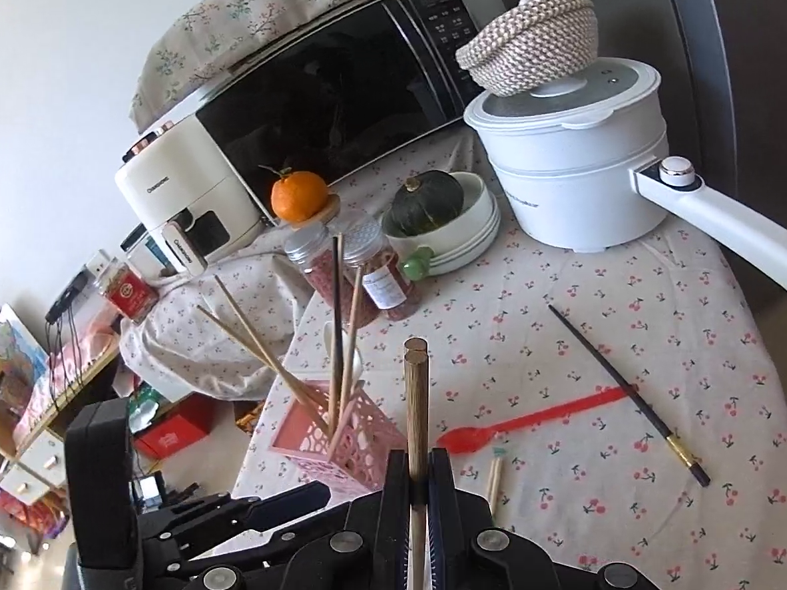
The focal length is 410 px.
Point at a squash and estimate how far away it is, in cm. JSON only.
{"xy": [430, 199], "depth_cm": 48.8}
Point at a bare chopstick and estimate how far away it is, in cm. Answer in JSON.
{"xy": [667, 433], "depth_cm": 27.9}
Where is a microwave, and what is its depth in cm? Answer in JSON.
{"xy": [367, 78], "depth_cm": 51.0}
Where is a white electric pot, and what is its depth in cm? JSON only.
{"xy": [578, 148], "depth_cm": 33.2}
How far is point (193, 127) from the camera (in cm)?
56.9
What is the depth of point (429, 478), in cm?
11.0
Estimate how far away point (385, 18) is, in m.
0.444
